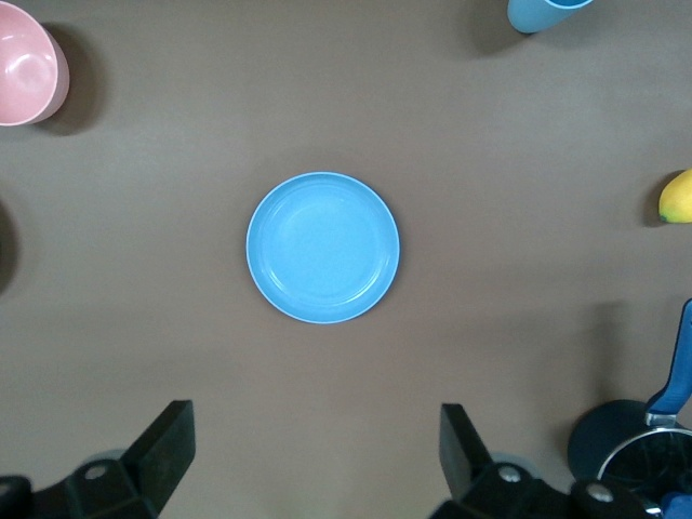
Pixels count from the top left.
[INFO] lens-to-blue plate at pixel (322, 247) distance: 56.3 cm
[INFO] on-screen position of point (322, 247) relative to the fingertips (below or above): above
